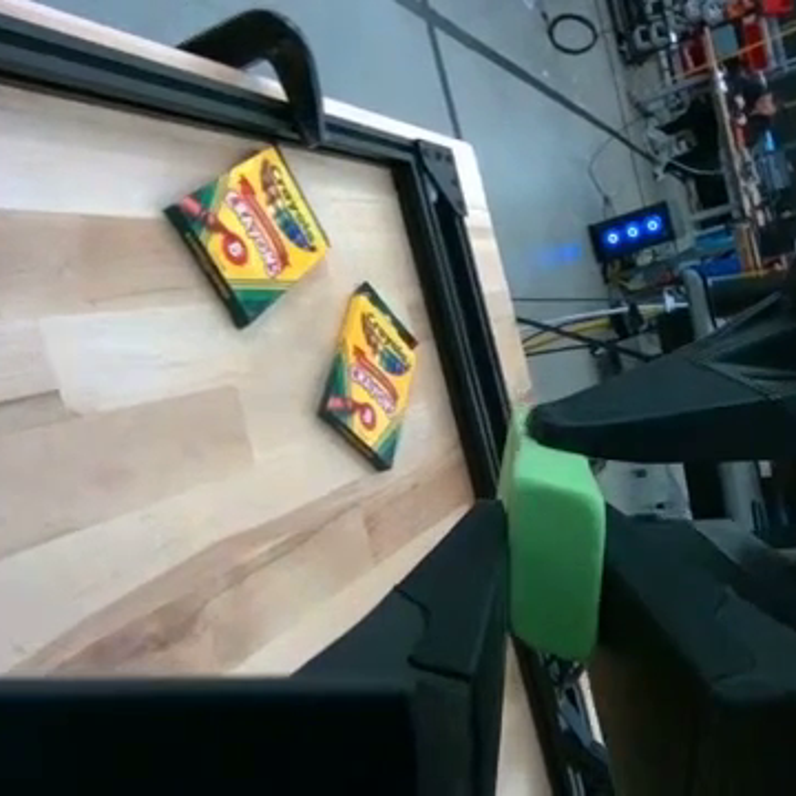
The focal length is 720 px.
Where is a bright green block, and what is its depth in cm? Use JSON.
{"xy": [551, 498], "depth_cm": 8.6}
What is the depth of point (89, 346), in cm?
30.5
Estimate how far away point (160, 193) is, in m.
0.354
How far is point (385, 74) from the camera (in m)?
2.335
